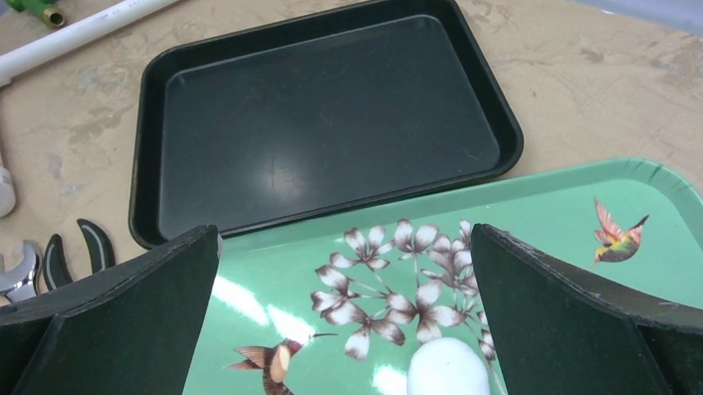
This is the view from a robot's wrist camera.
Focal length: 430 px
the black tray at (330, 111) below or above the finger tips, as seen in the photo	Above.
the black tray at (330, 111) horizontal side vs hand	Left.
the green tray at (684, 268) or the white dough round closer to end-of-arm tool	The white dough round.
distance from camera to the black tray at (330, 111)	43 cm.
